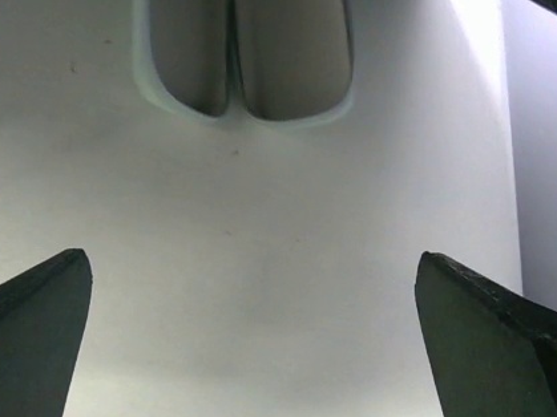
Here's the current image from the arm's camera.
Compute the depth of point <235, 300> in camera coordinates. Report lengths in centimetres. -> 34.0 cm
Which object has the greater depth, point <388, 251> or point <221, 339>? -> point <388, 251>
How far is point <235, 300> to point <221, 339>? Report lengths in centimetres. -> 2.4 cm
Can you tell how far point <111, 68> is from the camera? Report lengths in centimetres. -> 34.8 cm
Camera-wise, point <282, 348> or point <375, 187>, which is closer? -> point <282, 348>
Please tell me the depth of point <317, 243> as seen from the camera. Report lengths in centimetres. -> 37.1 cm
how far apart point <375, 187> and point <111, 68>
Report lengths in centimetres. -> 19.1 cm
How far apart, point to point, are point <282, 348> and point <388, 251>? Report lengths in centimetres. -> 10.1 cm
